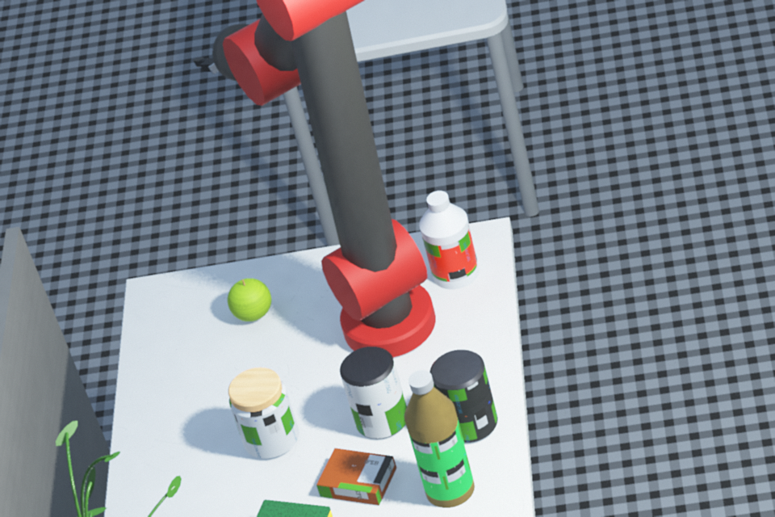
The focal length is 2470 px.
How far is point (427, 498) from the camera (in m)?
3.233
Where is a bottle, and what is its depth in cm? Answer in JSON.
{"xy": [437, 443], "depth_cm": 313.3}
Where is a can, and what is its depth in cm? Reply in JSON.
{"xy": [467, 392], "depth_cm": 322.5}
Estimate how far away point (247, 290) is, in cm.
351.9
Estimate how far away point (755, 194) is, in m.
4.580
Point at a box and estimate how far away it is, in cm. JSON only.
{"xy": [356, 476], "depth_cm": 325.4}
